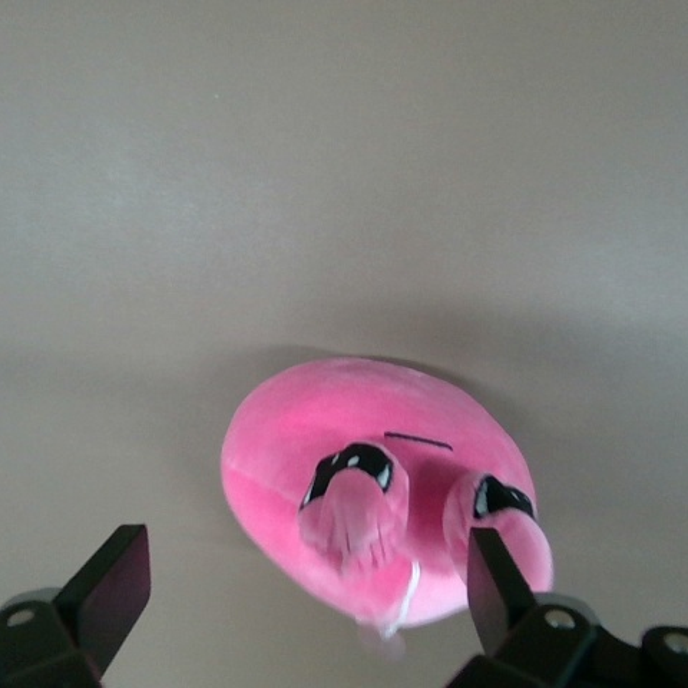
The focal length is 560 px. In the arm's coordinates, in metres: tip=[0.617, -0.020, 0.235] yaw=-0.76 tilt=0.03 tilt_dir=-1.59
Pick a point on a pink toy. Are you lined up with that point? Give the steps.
Pink toy: at (361, 466)
Where the gripper would land: (315, 474)
Error right in the picture ~ 0.021 m
Error up in the picture ~ 0.004 m
Picture right, in the arm's axes = (cos(yaw), sin(yaw)) = (cos(-0.76), sin(-0.76)) = (0.725, -0.689)
Picture up, in the arm's axes = (-sin(yaw), cos(yaw)) = (0.689, 0.725)
Move = error right * picture right + error up * picture up = 0.021 * (0.725, -0.689) + 0.004 * (0.689, 0.725) = (0.018, -0.012) m
Goal = tip + move = (0.617, -0.020) + (0.018, -0.012) = (0.635, -0.032) m
Length of the move = sqrt(0.018**2 + (-0.012)**2) = 0.022 m
Lined up (within 0.02 m)? 0.022 >= 0.02, so no
